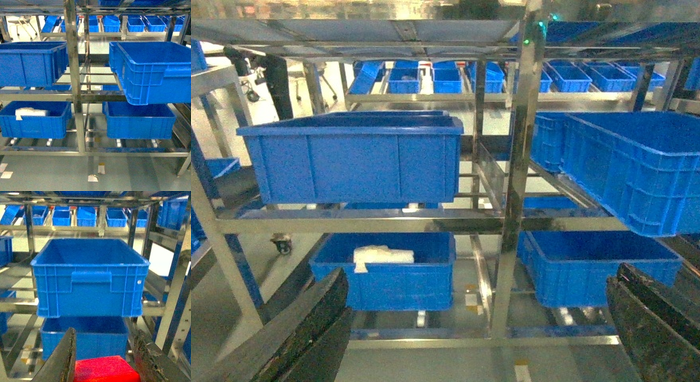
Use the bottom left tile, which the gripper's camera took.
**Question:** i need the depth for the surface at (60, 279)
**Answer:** That's 54 centimetres.

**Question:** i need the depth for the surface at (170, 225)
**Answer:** That's 118 centimetres.

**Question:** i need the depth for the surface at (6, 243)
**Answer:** That's 121 centimetres.

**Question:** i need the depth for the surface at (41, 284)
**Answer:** That's 54 centimetres.

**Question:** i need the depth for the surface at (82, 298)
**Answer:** That's 57 centimetres.

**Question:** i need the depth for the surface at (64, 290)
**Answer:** That's 55 centimetres.

